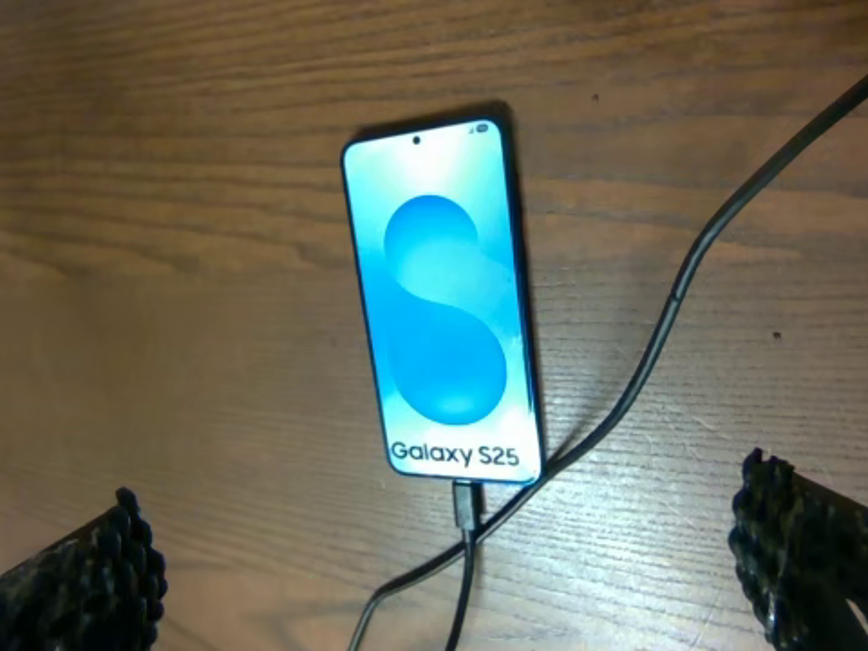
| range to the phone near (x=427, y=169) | 24.2 cm |
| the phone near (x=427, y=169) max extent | 15.8 cm |
